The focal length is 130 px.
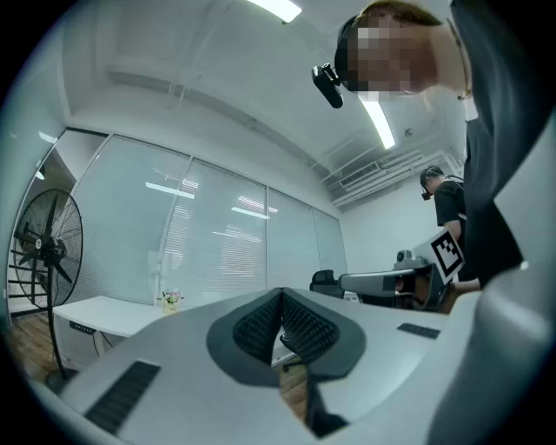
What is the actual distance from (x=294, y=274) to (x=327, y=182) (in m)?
2.416

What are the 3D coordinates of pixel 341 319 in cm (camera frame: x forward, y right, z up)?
(5.4, 3.2, -4.9)

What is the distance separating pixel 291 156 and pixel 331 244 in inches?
76.61

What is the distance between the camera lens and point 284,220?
1.840m

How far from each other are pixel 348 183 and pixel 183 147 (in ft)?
9.477

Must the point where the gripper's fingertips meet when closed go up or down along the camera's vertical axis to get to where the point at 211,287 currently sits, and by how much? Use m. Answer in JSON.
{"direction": "down", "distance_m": 0.524}

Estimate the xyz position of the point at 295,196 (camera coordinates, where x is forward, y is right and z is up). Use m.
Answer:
(2.157, 0.297, 0.433)

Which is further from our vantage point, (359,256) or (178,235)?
(359,256)

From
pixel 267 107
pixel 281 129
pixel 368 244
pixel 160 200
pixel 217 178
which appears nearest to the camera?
pixel 160 200

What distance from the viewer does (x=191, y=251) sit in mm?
1021

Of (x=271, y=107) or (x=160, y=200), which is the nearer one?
(x=160, y=200)

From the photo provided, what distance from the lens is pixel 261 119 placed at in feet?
5.574

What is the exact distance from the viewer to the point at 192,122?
51.64 inches

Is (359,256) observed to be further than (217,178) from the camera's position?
Yes

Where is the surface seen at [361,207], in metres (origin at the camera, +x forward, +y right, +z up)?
(2.702, 1.923, 0.353)

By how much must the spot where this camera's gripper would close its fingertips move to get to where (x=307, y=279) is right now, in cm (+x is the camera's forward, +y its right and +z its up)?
(163.7, 40.3, -75.3)

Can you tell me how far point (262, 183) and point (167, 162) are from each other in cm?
118.6

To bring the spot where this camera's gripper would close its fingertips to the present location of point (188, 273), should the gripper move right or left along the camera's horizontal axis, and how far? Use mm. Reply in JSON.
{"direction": "left", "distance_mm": 766}

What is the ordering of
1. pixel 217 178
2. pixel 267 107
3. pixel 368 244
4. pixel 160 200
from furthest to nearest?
pixel 368 244 > pixel 267 107 > pixel 217 178 > pixel 160 200

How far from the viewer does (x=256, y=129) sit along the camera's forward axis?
6.543 ft

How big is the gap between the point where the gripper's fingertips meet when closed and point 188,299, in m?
1.221

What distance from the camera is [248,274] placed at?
1281 millimetres

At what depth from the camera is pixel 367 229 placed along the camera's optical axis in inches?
97.67

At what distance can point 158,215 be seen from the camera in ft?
2.987

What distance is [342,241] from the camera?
2.786 m

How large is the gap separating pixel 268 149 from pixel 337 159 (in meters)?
1.419

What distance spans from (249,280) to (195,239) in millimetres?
664
